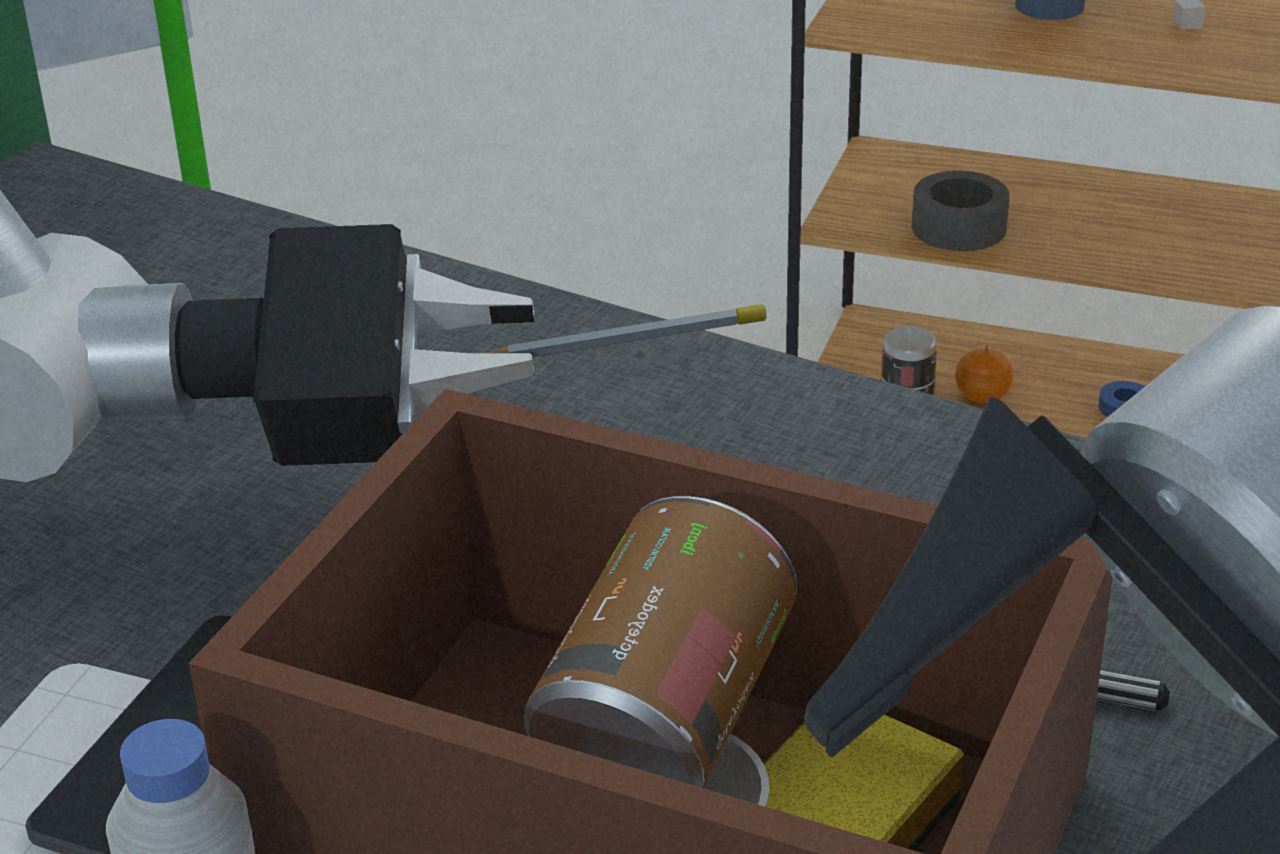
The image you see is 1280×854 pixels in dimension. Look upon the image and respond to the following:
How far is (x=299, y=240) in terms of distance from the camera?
1.02 m

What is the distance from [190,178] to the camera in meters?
2.21

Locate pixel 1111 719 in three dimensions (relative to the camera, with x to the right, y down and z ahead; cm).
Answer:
(20.7, 12.8, 93.8)

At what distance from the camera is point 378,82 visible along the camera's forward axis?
3585 millimetres

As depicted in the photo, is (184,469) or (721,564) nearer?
(721,564)

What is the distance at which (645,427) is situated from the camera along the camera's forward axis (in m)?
1.13

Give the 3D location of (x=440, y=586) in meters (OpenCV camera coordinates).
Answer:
(-0.089, 0.071, 0.953)

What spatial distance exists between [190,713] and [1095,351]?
207.3cm

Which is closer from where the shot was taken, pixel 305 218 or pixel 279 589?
pixel 279 589

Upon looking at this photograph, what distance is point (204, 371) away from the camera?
99.6 centimetres

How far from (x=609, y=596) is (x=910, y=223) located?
1847 millimetres

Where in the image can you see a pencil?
(640,331)

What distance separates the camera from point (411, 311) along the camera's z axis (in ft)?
3.34

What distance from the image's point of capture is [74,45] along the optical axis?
6.861ft

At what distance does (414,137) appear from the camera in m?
3.41

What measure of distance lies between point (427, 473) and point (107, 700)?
18.6 cm

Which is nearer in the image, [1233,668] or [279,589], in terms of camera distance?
[1233,668]

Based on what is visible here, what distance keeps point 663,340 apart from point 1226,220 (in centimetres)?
157.2
